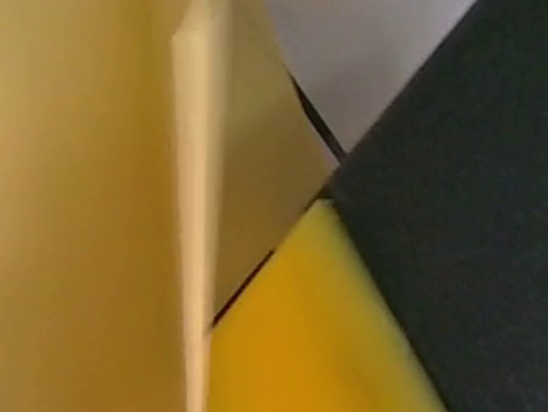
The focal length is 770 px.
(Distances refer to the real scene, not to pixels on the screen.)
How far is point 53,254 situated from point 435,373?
6.0 cm

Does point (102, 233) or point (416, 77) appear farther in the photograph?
point (102, 233)

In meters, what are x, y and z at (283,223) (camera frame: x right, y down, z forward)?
(0.002, 0.004, 0.149)

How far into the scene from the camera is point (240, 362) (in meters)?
0.099

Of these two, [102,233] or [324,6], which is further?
[324,6]

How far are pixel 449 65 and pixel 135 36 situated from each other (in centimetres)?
7.8

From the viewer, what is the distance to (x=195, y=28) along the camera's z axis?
15.7cm

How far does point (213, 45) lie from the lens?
0.158m

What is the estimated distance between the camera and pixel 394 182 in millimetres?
83

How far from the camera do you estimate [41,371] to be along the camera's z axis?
0.343ft

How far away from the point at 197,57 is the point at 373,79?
0.051 metres

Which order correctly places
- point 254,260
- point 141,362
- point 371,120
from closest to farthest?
point 141,362
point 254,260
point 371,120

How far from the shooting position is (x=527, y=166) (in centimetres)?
8.0

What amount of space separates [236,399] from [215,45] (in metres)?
0.081

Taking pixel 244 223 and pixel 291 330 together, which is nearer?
pixel 291 330

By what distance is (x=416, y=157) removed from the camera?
3.24 inches

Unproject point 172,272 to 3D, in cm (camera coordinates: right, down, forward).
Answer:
(-1.7, 1.1, 12.7)

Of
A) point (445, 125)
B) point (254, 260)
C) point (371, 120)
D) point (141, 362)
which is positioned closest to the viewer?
point (445, 125)

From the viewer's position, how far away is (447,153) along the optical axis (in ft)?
0.267

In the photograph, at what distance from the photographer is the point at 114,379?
0.365ft

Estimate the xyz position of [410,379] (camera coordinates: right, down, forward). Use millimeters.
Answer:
(14, 19, 83)
